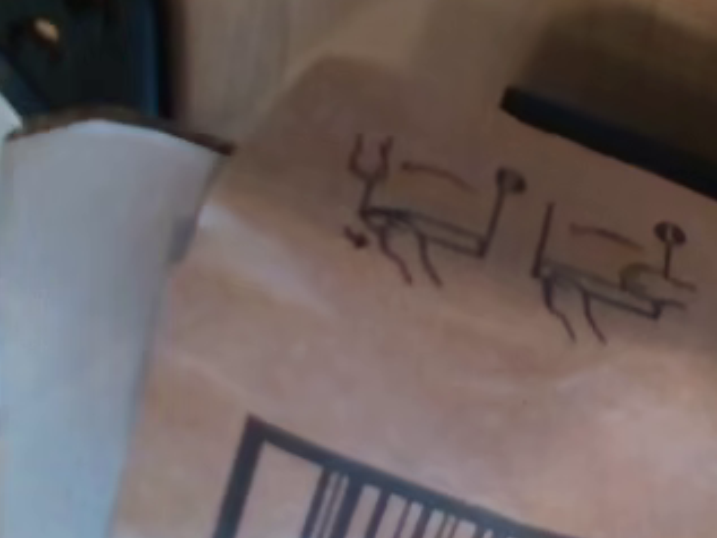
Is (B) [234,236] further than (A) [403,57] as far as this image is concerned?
No

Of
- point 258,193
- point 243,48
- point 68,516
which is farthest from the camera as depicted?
point 243,48

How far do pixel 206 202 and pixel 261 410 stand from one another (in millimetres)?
30

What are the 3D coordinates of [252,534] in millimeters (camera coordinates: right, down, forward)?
(-15, 37, 194)

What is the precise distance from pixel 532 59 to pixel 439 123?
0.08m

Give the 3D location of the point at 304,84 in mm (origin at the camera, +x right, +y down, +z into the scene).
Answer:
(-7, -24, 179)

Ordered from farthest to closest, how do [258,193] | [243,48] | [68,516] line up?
1. [243,48]
2. [68,516]
3. [258,193]

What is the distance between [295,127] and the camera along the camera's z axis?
0.17 metres

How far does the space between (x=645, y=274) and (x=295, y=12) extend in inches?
4.62

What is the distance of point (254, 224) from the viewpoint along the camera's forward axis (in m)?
0.17

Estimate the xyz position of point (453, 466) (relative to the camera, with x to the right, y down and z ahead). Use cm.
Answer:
(1.2, 2.6, 17.9)

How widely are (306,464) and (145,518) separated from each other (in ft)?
0.10

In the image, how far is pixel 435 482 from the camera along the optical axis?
18.0 cm

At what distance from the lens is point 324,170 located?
17.1 centimetres

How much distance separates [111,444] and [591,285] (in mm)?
93

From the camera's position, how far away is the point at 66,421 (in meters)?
0.23

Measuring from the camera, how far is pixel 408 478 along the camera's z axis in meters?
0.18

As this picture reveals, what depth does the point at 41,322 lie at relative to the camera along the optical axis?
0.21m

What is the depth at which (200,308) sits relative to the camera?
0.587 feet

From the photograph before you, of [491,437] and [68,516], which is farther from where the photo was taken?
[68,516]

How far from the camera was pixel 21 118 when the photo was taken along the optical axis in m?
0.28
